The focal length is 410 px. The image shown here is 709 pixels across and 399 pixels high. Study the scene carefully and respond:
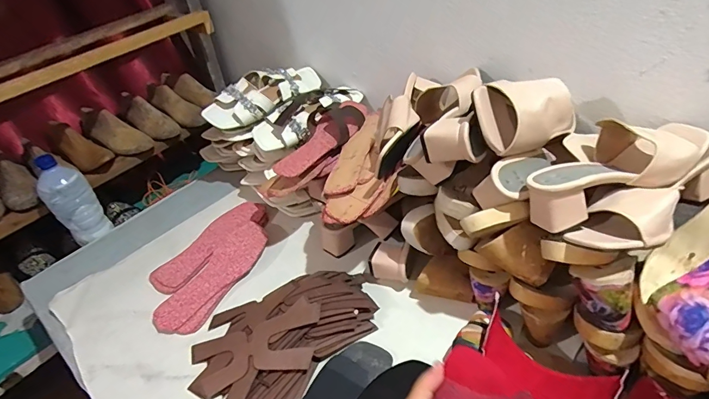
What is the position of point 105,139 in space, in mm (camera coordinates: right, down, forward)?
(-641, -154, 1053)

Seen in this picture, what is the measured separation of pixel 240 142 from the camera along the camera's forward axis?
87.6cm

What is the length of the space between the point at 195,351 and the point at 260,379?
0.133 metres

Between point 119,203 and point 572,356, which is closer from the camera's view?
point 572,356

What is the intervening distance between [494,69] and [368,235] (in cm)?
36.5

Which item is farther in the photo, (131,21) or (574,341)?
(131,21)

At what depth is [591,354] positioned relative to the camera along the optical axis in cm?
51.5

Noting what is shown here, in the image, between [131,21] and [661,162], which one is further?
[131,21]

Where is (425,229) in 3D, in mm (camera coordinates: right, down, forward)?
(107, 45, 618)

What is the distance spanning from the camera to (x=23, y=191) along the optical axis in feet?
2.998

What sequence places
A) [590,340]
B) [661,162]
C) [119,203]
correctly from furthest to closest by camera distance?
1. [119,203]
2. [590,340]
3. [661,162]

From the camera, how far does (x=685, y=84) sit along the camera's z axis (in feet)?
1.663

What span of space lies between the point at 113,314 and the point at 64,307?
0.091 m

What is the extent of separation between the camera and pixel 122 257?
2.709 feet

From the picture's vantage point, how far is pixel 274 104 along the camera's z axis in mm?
863

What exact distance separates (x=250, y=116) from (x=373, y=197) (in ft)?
1.200

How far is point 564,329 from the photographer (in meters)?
0.586

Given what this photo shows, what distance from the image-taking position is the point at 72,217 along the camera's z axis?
34.56 inches

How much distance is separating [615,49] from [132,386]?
829mm

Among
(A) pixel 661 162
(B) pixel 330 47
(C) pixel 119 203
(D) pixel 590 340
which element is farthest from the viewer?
(C) pixel 119 203

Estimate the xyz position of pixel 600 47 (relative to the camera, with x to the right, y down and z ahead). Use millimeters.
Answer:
(329, -203, 548)

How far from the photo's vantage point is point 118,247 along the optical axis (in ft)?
2.761

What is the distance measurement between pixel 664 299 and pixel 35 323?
1.158 m
